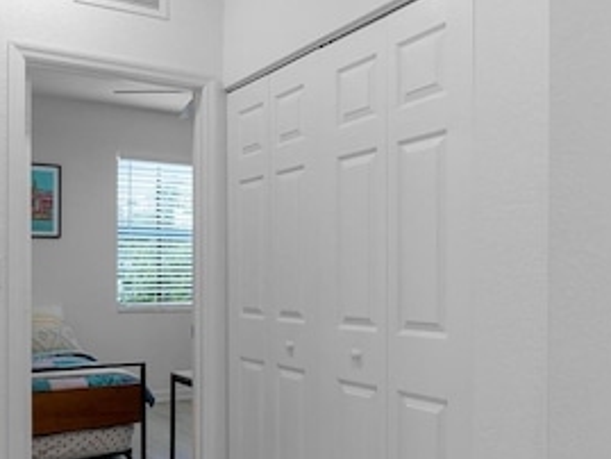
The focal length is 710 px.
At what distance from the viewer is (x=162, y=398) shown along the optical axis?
21.3 feet

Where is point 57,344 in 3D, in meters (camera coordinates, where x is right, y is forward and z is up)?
(-1.94, 5.45, -0.90)

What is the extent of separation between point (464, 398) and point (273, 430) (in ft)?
3.59

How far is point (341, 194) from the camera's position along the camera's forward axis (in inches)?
100

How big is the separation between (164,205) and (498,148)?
5.37m

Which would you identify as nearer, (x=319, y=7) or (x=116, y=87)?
(x=319, y=7)

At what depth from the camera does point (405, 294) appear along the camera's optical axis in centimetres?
225

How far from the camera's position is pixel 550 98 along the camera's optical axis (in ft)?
5.88

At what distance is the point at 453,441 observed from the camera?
203 cm

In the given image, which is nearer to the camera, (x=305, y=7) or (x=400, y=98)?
(x=400, y=98)

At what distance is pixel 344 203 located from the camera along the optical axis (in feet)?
8.32

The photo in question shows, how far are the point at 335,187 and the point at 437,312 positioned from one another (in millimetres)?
664

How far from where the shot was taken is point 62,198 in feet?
20.9

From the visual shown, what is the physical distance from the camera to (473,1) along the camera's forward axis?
2.05m

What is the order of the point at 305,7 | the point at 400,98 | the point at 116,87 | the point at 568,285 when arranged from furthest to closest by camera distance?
1. the point at 116,87
2. the point at 305,7
3. the point at 400,98
4. the point at 568,285

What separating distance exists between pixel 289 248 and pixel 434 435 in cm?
100

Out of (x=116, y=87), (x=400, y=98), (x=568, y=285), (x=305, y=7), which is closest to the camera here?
(x=568, y=285)

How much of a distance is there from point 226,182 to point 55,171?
360cm

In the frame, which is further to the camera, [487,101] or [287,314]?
[287,314]

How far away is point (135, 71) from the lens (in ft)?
10.1

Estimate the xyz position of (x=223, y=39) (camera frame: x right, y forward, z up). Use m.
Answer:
(-0.37, 3.31, 0.83)

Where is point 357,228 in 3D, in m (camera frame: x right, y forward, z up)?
(0.18, 2.47, 0.00)

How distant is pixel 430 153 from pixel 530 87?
41 centimetres
